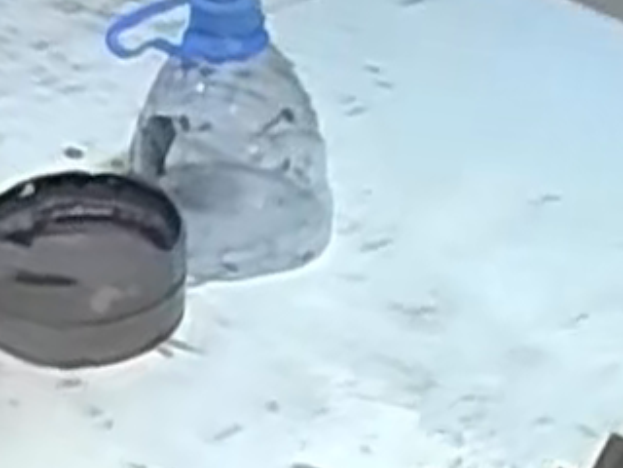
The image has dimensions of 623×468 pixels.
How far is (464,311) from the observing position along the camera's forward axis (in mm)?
706

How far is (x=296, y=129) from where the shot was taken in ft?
2.431

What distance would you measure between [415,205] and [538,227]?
65 millimetres

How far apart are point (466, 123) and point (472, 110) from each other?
1.3 centimetres

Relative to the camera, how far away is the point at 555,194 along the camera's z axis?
78.8cm

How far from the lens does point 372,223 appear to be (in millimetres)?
770

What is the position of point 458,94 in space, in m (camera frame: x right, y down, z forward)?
(0.085, -0.080, 0.872)

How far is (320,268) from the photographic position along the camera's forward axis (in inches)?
29.12

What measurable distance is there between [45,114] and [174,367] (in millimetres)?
254

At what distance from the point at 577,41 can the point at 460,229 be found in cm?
23.2

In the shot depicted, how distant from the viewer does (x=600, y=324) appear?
0.706m

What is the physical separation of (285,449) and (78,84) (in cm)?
35.8

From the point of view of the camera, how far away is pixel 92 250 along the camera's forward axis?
0.735 metres

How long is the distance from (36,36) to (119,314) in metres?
0.357

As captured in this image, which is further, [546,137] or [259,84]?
[546,137]

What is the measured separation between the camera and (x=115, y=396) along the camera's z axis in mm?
645

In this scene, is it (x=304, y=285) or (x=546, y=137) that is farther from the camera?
(x=546, y=137)

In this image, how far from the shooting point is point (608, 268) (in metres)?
0.738

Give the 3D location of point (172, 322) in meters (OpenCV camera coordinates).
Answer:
(-0.060, 0.038, 0.664)

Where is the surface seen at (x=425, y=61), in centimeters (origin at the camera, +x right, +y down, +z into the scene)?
(7.0, -10.6, 93.3)
